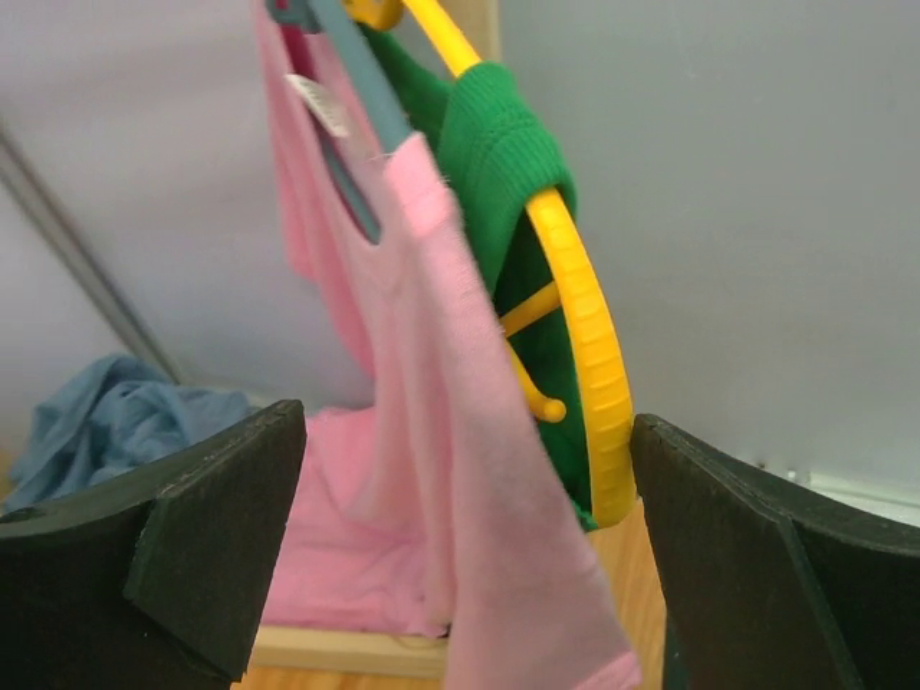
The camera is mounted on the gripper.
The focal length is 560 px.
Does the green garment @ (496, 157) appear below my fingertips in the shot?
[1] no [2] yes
1
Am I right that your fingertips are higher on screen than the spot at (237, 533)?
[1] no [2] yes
2
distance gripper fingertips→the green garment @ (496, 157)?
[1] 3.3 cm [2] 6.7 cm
2
